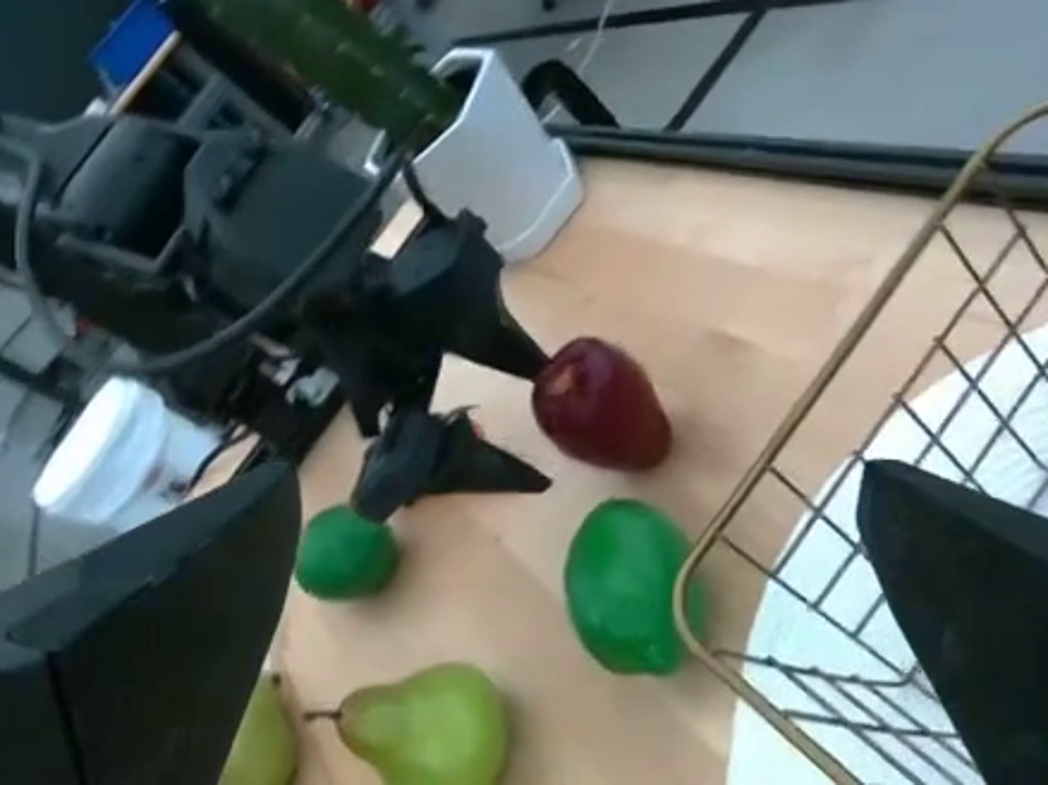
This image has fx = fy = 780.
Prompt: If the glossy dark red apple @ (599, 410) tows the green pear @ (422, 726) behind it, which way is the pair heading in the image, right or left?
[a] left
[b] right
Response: [b]

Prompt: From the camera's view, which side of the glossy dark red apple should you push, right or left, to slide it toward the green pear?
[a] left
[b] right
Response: [b]

